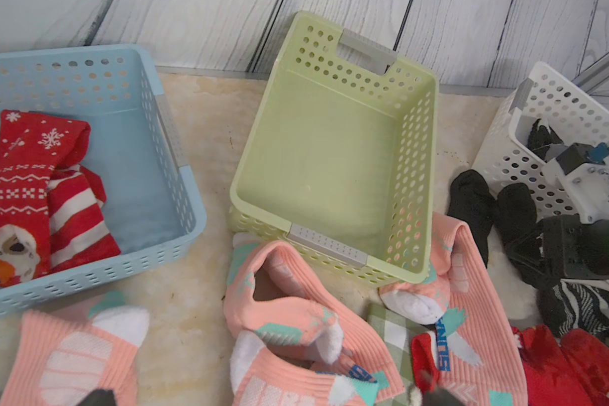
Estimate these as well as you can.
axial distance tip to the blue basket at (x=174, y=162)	23.6 centimeters
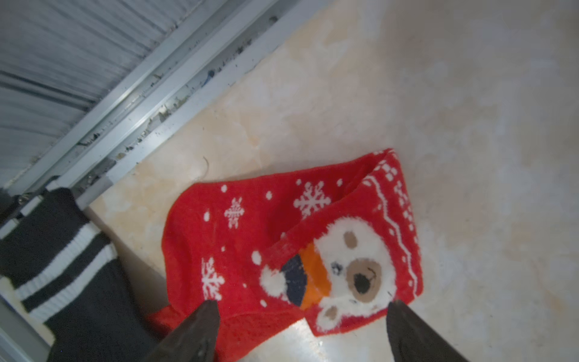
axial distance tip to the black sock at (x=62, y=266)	3.8 centimeters
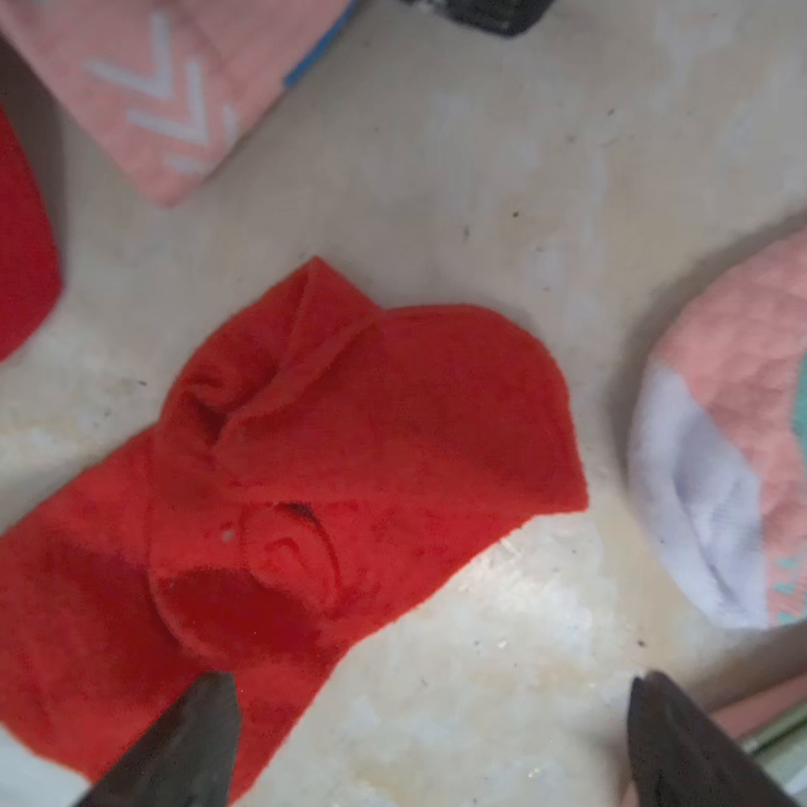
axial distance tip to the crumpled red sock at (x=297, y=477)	3.8 centimeters
